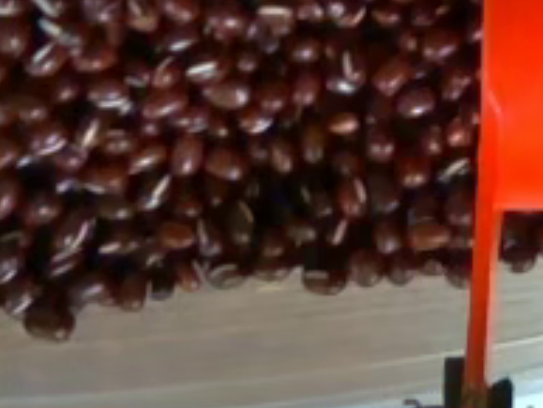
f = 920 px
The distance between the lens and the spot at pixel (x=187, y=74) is 159 mm.
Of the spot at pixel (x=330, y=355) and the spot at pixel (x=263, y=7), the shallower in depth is the spot at pixel (x=263, y=7).
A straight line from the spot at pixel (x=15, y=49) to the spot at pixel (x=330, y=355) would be 109 mm long.
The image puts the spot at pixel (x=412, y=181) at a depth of 159 mm.
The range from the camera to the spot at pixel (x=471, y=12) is 150 mm.
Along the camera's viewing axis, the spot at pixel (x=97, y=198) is 168 mm out.
